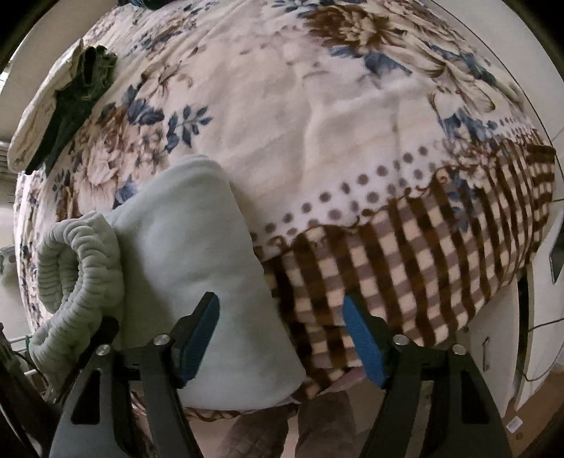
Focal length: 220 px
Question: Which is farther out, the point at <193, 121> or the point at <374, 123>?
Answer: the point at <193, 121>

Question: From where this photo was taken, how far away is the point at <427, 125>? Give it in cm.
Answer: 17.0 centimeters

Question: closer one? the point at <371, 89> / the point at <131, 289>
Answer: the point at <131, 289>

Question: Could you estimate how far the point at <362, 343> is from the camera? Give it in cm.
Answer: 8.3 centimeters

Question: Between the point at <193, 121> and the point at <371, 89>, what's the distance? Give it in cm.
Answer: 20.9 centimeters

